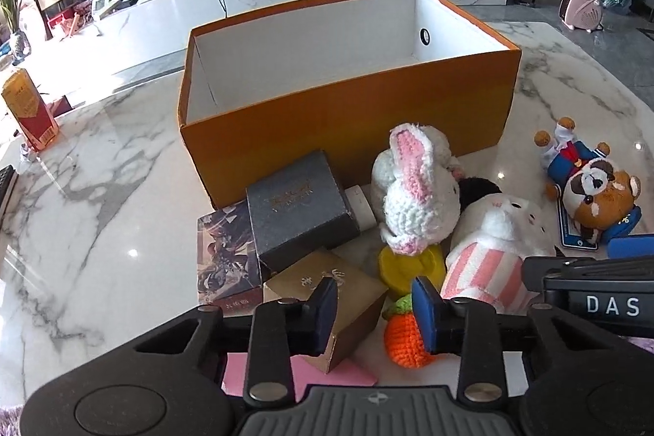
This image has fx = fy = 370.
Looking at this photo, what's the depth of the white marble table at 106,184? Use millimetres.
approx. 358 mm
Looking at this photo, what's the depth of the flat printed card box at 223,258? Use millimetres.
approx. 261 mm
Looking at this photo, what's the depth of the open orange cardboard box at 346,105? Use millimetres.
approx. 273 mm
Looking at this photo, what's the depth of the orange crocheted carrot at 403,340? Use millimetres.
approx. 214 mm
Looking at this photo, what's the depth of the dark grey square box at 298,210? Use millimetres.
approx. 256 mm
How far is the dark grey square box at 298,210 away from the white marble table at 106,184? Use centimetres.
approx. 29.5 cm
